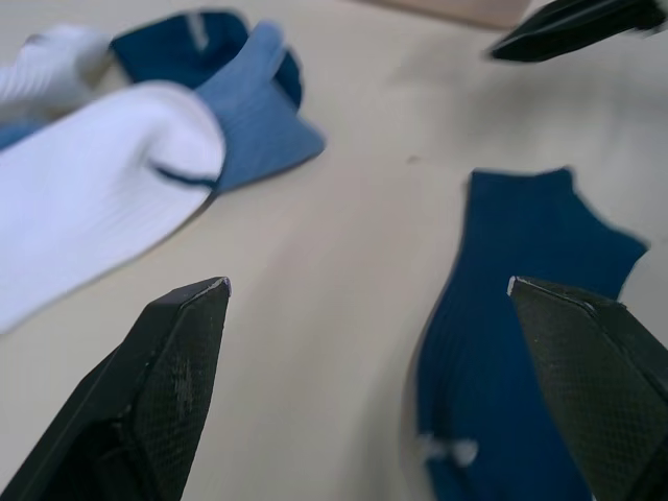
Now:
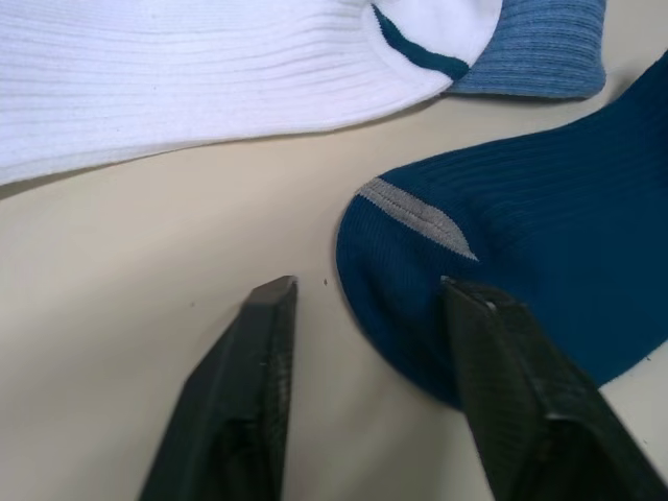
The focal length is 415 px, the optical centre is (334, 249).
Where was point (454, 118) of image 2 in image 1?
[228, 208]
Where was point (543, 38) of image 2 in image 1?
[265, 136]
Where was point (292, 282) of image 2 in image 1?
on the gripper
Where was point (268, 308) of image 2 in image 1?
on the gripper
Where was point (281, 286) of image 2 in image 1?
on the gripper
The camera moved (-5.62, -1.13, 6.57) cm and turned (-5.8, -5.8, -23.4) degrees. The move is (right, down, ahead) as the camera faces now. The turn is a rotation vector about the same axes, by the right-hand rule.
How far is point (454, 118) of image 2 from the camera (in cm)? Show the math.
Match in image 1: (228, 208)
Lens distortion: small
With the camera's turn undone = (228, 208) rotated by (5.8, 5.8, 23.4) degrees = (302, 137)
Shift in x = 302 - 454 = -152 px
Pixels from centre = 302 - 334 = -32 px
Depth = (focal length * move right - pixels from centre * move ahead) / shift = (415 * (-5.62) - (-32) * 6.57) / (-152) = (-2332.3 - (-210.24)) / (-152) = -2122.06 / (-152) = 14.0 cm
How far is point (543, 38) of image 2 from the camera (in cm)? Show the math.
Match in image 1: (265, 136)
Lens distortion: small
With the camera's turn undone = (265, 136) rotated by (5.8, 5.8, 23.4) degrees = (365, 81)
Shift in x = 365 - 543 = -178 px
Pixels from centre = 365 - 334 = 31 px
Depth = (focal length * move right - pixels from centre * move ahead) / shift = (415 * (-5.62) - 31 * 6.57) / (-178) = (-2332.3 - 203.67) / (-178) = -2535.97 / (-178) = 14.2 cm
